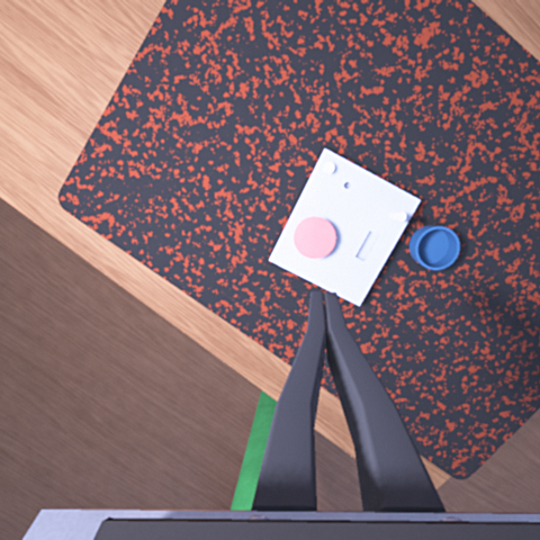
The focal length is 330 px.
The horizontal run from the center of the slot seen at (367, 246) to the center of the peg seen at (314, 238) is 5 cm.
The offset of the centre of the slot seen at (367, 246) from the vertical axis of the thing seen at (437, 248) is 7 cm.
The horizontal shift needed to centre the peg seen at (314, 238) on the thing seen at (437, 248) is 12 cm.
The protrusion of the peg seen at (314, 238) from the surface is 1 cm.
